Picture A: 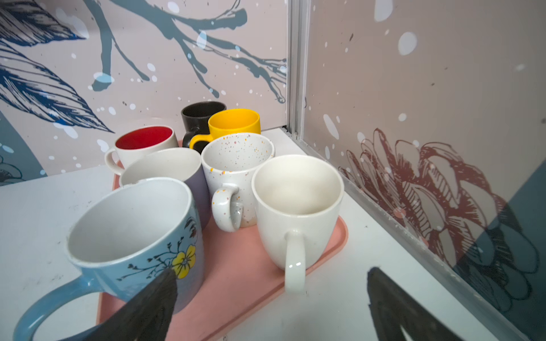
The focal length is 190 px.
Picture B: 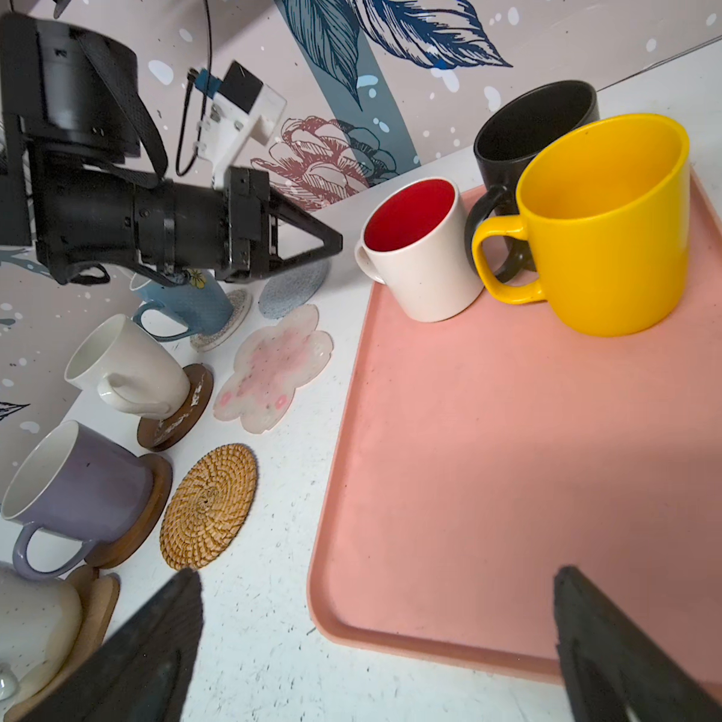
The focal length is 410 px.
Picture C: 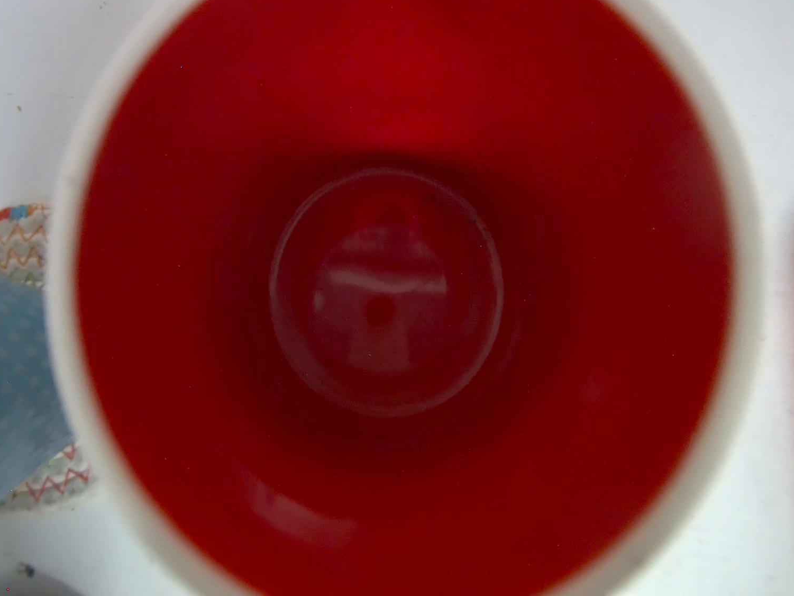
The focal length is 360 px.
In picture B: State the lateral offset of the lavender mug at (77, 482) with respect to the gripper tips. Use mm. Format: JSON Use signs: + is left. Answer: {"left_mm": 253}
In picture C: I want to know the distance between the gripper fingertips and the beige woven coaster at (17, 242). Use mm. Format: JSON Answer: {"estimate_mm": 150}
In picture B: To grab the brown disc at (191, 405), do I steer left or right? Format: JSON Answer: {"estimate": "left"}
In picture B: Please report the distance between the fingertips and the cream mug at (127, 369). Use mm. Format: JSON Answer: {"estimate_mm": 404}
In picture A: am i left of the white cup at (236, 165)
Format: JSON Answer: {"estimate": false}
